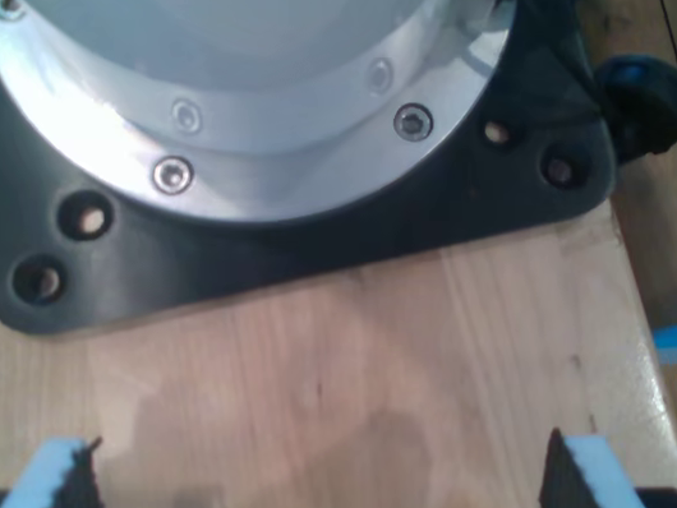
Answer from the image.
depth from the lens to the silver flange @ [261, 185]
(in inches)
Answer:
Somewhere near 6 in.
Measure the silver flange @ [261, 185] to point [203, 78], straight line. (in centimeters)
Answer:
6 cm or so.
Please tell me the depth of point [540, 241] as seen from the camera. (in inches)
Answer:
It's about 7 in away.
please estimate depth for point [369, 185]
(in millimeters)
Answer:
The camera is 164 mm from point [369, 185].
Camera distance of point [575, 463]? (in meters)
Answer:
The camera is 0.11 m from point [575, 463].
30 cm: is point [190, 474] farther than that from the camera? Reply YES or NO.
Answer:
NO
